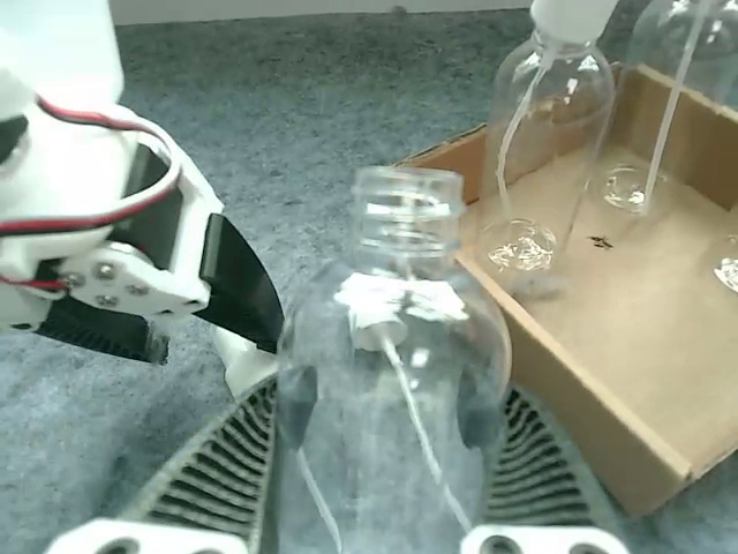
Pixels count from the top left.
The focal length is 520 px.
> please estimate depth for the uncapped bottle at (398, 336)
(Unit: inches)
4 in
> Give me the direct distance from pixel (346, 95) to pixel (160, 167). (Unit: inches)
9 in
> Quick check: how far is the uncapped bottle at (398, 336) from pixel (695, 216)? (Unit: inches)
9 in
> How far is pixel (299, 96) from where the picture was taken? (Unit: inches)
14 in
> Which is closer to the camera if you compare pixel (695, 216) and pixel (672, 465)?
pixel (672, 465)
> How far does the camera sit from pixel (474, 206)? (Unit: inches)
11 in
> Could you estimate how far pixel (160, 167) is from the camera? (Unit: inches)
5 in
